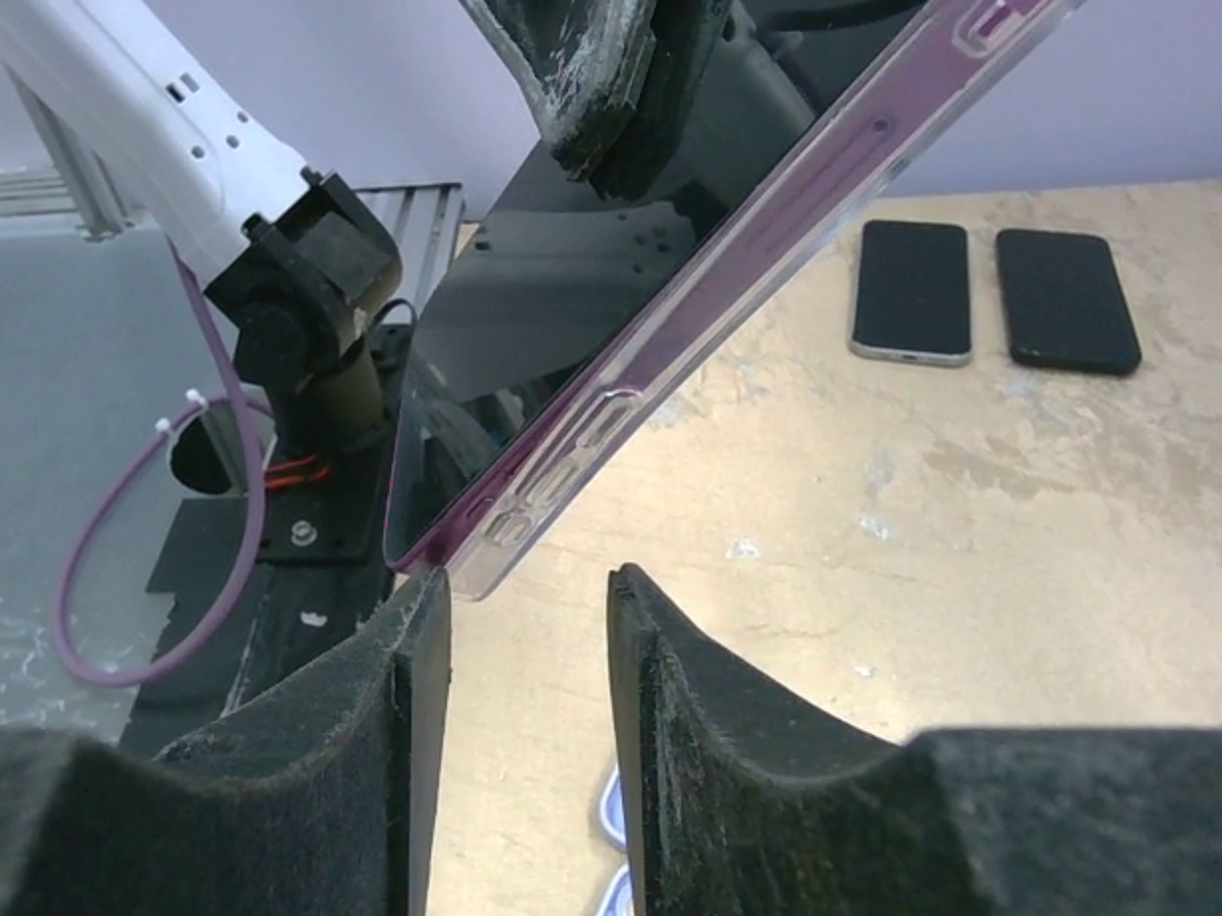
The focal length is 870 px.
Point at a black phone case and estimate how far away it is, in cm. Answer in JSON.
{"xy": [1064, 297], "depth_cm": 54.2}
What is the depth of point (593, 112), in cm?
12.5
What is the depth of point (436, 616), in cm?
12.0
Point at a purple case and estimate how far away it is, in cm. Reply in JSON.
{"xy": [742, 249], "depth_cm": 9.3}
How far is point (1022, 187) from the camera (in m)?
0.671
